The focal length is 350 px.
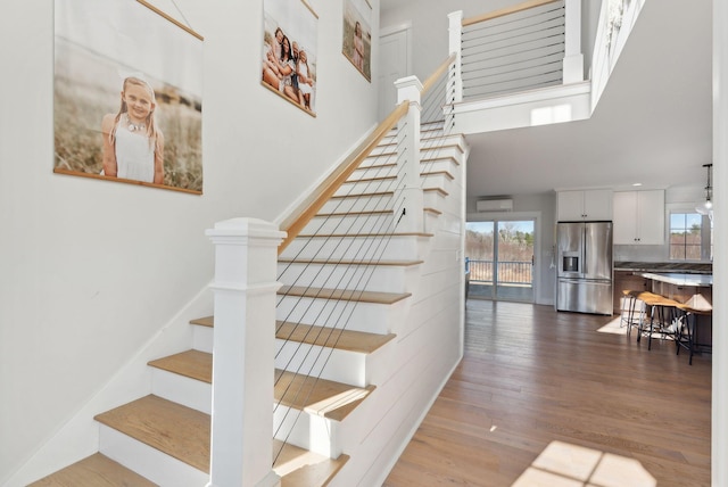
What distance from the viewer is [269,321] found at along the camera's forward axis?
104 cm

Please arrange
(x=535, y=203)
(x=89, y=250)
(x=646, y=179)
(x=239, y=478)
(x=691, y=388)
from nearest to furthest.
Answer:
1. (x=239, y=478)
2. (x=89, y=250)
3. (x=691, y=388)
4. (x=646, y=179)
5. (x=535, y=203)

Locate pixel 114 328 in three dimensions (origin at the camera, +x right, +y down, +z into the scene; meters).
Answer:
(-1.28, 0.44, 1.80)

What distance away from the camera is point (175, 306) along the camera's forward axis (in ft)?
6.93

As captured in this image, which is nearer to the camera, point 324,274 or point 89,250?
point 89,250

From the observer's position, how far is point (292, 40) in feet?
9.97

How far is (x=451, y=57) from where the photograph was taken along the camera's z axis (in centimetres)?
364

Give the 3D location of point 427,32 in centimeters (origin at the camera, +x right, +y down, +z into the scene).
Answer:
(97, -323, 536)

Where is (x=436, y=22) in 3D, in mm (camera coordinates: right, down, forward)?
(1096, -3358, 5316)

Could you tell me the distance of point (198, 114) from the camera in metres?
2.21

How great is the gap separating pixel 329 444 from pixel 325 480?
0.15m

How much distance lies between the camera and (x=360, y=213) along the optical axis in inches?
107

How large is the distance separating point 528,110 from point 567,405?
103 inches

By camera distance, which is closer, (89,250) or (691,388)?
(89,250)

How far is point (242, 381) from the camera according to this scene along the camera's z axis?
97 centimetres

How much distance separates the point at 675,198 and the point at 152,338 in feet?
26.7

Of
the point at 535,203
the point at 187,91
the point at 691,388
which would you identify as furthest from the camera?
the point at 535,203

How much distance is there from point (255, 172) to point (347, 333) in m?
1.53

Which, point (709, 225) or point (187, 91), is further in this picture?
point (709, 225)

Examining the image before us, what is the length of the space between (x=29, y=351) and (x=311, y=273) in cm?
142

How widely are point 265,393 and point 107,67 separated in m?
1.77

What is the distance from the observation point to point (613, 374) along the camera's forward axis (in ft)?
10.9

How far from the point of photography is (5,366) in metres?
1.41
